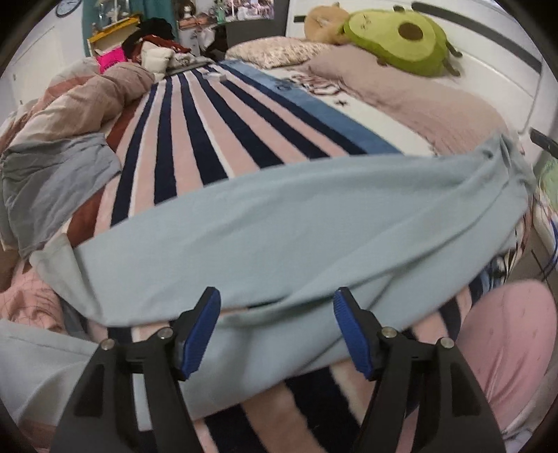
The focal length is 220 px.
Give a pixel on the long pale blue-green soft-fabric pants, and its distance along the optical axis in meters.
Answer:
[265, 223], 0.204 meters

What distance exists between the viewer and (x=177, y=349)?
0.219 feet

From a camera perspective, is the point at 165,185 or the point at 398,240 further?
the point at 165,185

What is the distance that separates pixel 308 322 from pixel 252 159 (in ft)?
0.720

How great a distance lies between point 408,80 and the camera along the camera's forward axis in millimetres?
361

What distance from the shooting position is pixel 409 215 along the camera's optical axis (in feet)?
0.638

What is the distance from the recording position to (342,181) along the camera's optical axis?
0.759ft

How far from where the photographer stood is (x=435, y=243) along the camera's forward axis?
171 mm

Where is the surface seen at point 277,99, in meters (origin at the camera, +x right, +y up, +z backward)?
(0.001, 0.317, -0.429)

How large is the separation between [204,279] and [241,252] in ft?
0.132

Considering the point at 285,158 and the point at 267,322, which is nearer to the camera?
the point at 267,322

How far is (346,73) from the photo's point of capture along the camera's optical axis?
44.0cm

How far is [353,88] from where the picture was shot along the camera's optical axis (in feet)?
1.393

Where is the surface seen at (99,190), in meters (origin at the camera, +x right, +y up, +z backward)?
(-0.307, 0.076, -0.268)

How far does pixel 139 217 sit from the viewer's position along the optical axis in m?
0.219

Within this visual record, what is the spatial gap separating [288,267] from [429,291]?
131mm

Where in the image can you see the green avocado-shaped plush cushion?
[398, 38]

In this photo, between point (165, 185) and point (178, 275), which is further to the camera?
point (165, 185)

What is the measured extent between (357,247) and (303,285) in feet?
0.195
